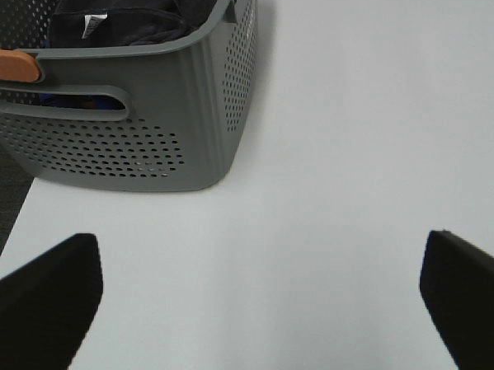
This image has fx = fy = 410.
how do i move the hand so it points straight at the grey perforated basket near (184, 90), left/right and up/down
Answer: Left: 0.056 m; up: 0.008 m.
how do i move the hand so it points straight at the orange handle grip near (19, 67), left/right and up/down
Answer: Left: 0.161 m; up: 0.029 m.
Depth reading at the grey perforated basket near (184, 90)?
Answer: 0.308 m.
